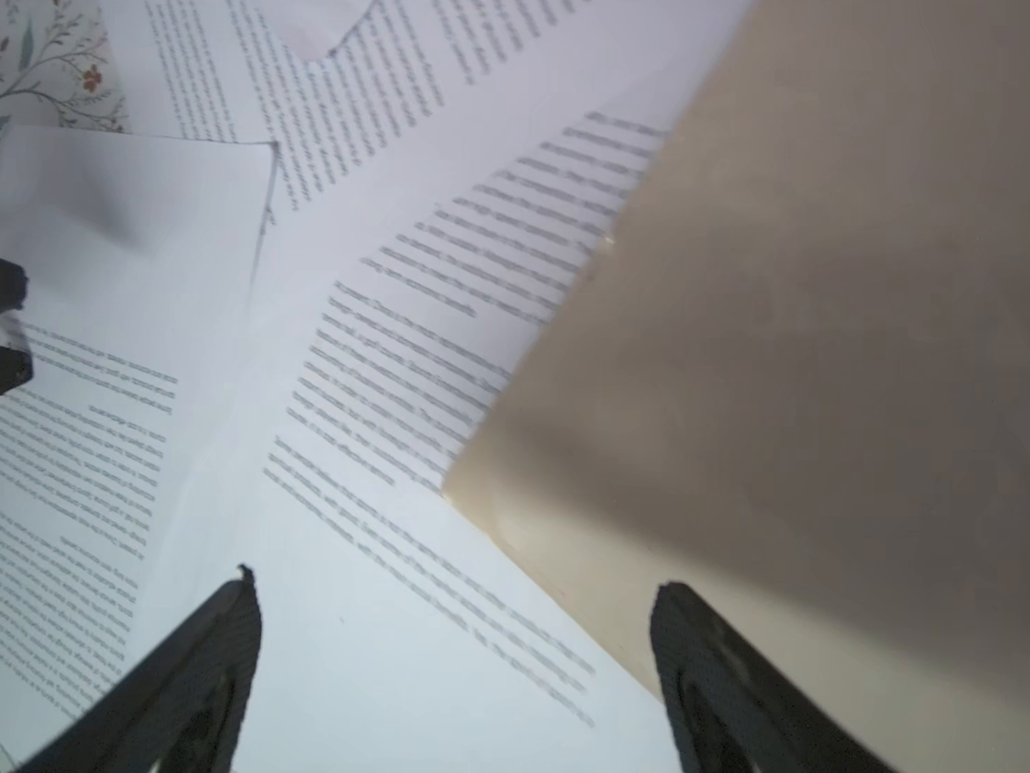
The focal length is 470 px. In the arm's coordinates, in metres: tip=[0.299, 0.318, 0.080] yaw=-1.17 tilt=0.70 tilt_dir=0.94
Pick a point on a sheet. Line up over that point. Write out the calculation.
Sheet: pixel (129, 219)
Where the gripper would land: (526, 534)
Error right in the image ≈ -0.193 m
Error up in the image ≈ 0.123 m
Image right, in the arm's axes = (cos(yaw), sin(yaw)) = (cos(-1.17), sin(-1.17)) = (0.390, -0.921)
Image up, in the arm's axes = (-sin(yaw), cos(yaw)) = (0.921, 0.390)
Move = error right × image right + error up × image up = -0.193 × (0.390, -0.921) + 0.123 × (0.921, 0.390) = (0.038, 0.226) m
New position = tip + move = (0.299, 0.318) + (0.038, 0.226) = (0.337, 0.544) m
Length of the move = √(0.038² + 0.226²) = 0.229 m
Already lined up (within 0.02 m)? 0.229 ≥ 0.02, so no
